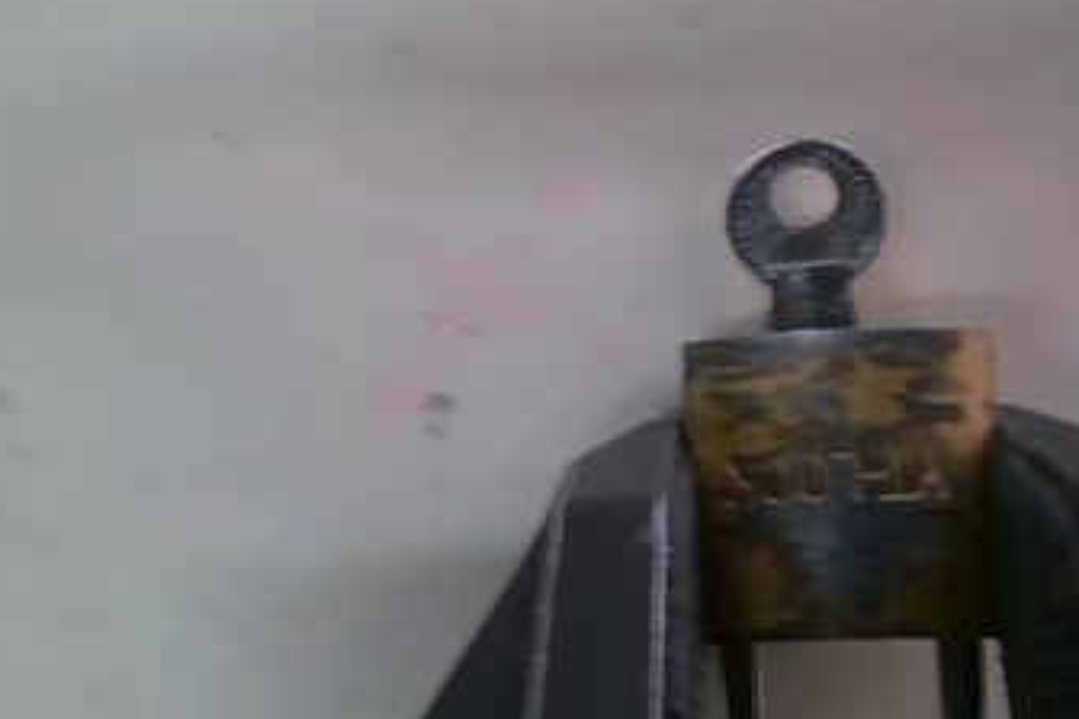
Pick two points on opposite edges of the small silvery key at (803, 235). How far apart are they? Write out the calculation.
Real size ≈ 1.2 cm
Endpoints: (727, 235), (881, 235)
Size in the image = 881 − 727 = 154 px
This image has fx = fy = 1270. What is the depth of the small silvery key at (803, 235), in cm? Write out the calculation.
Depth = focal length × real size ÷ size in the image = 1270 × 1.2 ÷ 154 = 9.9 cm
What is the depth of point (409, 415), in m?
0.105
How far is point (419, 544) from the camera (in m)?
0.103
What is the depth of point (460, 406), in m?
0.105
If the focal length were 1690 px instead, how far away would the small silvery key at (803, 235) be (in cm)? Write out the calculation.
Depth = focal length × real size ÷ size in the image = 1690 × 1.2 ÷ 154 = 13.2 cm
